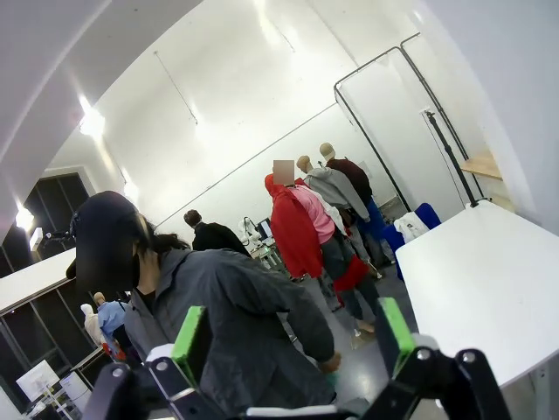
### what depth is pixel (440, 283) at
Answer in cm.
104.2 cm

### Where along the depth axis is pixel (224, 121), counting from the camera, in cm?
579.7 cm

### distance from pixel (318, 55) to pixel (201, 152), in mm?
2938 mm

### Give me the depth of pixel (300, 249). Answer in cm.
233.7 cm

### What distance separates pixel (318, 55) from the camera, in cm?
523.8 cm

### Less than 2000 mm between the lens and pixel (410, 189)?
no

